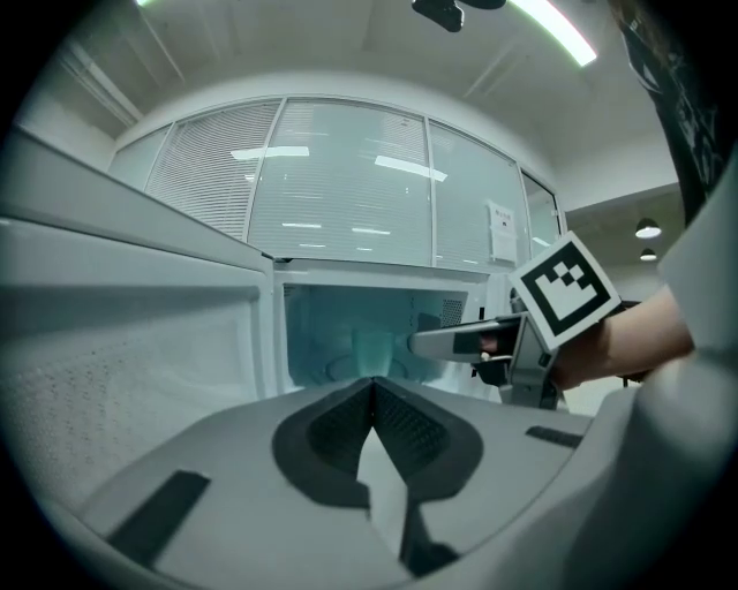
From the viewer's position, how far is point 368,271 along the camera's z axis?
0.759 feet

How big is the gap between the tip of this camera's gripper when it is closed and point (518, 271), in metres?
0.128

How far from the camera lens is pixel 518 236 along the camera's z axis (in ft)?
3.913

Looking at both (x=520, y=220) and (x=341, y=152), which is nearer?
(x=341, y=152)

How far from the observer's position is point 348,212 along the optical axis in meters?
0.903

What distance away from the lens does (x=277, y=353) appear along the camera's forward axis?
20.7 cm

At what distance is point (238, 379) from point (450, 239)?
119.1cm

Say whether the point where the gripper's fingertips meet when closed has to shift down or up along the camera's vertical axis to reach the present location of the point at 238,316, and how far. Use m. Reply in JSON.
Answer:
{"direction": "up", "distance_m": 0.033}

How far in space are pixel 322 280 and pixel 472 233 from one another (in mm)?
1220

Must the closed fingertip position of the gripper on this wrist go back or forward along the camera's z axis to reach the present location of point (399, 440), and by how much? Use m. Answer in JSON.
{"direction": "back", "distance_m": 0.033}

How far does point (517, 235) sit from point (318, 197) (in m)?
1.574

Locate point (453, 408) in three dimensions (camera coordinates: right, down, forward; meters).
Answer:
(0.038, 0.053, 0.067)

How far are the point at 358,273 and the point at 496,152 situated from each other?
2.023 metres

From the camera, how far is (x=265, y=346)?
0.589 feet

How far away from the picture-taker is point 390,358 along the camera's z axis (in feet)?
0.924

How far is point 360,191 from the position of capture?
913 millimetres

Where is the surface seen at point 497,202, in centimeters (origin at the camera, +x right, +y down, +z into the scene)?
(103.7, -75.3, 113.7)

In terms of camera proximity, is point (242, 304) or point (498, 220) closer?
point (242, 304)

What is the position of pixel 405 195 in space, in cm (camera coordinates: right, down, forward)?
(21.2, -60.5, 96.7)

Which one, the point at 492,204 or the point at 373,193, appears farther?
the point at 492,204

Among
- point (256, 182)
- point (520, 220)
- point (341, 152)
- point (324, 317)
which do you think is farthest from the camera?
point (520, 220)

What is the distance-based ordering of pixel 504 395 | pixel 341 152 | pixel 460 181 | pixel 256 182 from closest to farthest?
1. pixel 504 395
2. pixel 256 182
3. pixel 341 152
4. pixel 460 181

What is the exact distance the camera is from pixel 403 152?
0.963m

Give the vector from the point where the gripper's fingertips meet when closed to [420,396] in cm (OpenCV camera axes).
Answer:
(1.8, 0.0, -2.9)

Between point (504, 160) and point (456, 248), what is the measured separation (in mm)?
1250

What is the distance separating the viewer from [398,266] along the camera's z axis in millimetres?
237

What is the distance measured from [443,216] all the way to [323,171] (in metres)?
0.789
